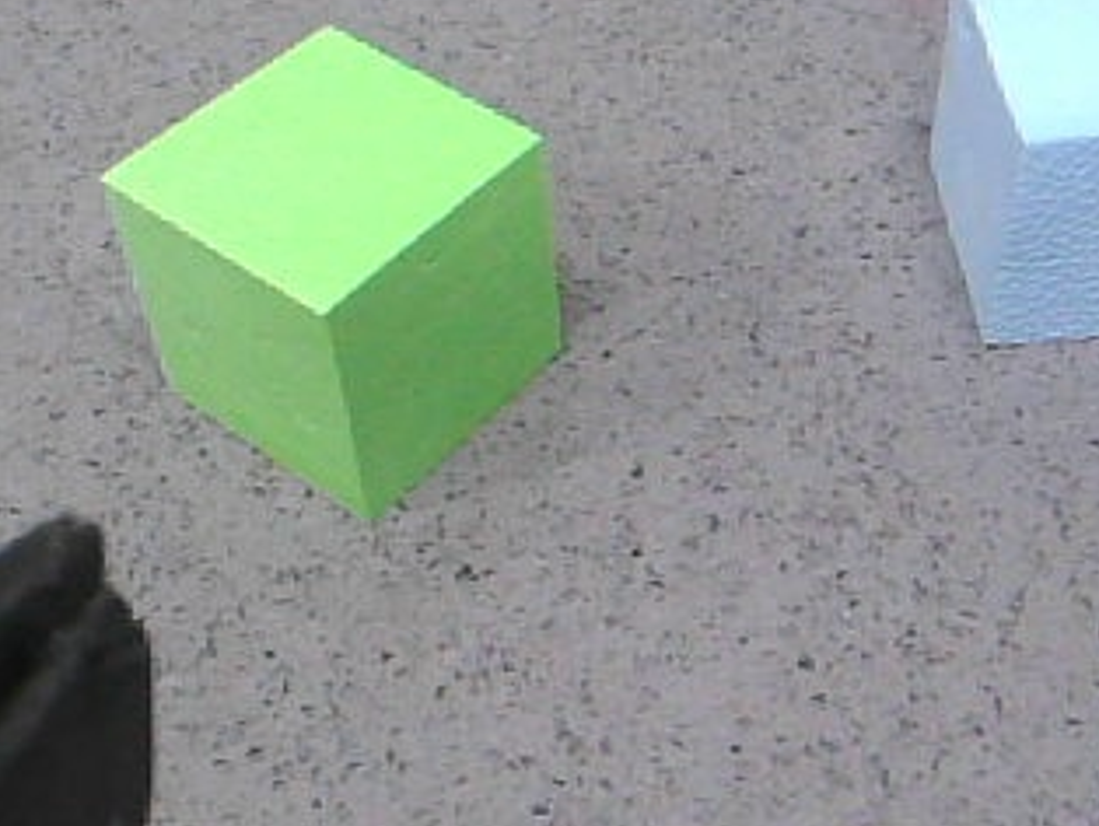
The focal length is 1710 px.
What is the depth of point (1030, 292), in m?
0.362
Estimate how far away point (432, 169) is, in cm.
32.3
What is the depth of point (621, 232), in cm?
40.0
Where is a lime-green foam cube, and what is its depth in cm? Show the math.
Pixel: (334, 229)
Opposite edges: (214, 102), (492, 412)
Span in pixels = sqrt((492 - 214)^2 + (412 - 102)^2) = 416 px
Actual span: about 8.3 cm
Distance from the camera = focal length * actual span / span in pixels = 1710 * 8.3 / 416 = 34.1 cm
